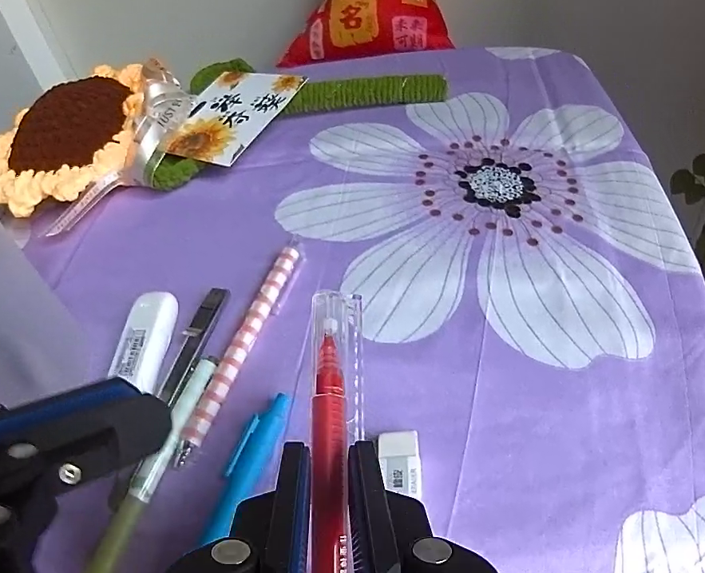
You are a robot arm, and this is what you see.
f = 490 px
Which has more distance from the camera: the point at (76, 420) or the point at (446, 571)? the point at (76, 420)
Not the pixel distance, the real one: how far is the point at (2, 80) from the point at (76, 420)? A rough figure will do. 773 millimetres
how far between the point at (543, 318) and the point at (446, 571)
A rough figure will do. 165 millimetres
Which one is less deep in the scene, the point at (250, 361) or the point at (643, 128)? the point at (250, 361)
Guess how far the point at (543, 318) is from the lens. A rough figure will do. 215 millimetres
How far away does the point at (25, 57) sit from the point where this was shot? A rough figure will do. 566 millimetres
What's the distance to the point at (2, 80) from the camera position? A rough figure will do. 588 millimetres
